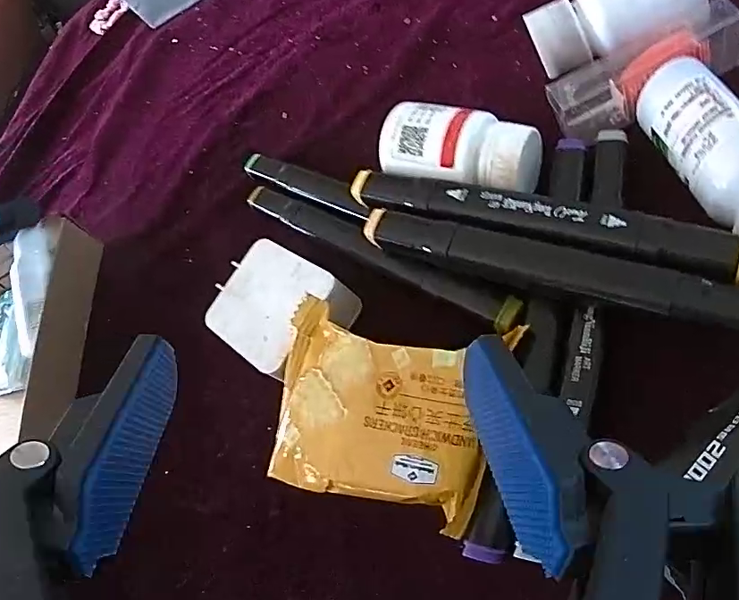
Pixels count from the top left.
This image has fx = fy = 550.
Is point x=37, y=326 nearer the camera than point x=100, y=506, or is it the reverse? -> point x=100, y=506
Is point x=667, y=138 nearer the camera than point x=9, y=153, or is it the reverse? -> point x=667, y=138
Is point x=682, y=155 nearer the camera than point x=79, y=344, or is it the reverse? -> point x=682, y=155
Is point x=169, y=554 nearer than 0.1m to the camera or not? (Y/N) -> N
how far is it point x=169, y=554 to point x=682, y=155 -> about 0.243m
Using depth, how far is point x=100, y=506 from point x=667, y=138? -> about 0.179m
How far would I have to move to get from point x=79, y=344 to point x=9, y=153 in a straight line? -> about 0.346m
